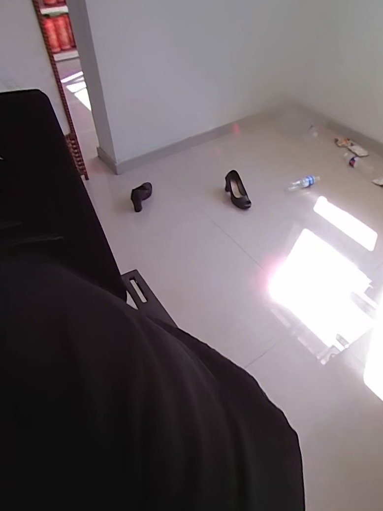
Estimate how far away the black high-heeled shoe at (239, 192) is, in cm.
176.3
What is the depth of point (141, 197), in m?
1.78
